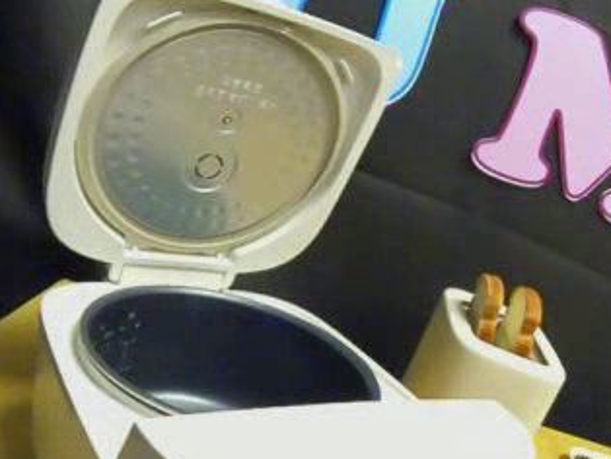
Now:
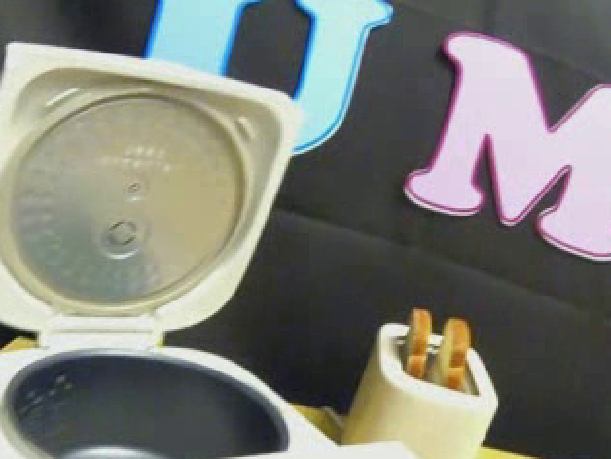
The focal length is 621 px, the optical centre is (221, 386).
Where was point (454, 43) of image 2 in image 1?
[530, 17]
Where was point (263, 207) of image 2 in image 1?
[354, 153]
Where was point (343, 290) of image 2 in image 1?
[401, 252]
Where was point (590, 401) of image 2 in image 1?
out of view
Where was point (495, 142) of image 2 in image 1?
[564, 118]
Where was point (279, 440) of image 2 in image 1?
[368, 390]
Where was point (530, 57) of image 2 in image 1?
[604, 38]
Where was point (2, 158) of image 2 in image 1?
[93, 79]
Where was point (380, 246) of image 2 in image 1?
[443, 211]
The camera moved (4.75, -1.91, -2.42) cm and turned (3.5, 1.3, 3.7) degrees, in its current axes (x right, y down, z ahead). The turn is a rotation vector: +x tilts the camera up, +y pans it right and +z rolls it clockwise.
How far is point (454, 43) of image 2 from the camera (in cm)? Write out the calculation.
Same point in image 1: (530, 17)
Lens distortion: too large to triangulate
Depth by eye: about 66.8 cm
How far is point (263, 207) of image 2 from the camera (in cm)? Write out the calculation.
Same point in image 1: (354, 153)
Lens distortion: too large to triangulate
Depth by eye: about 50.5 cm
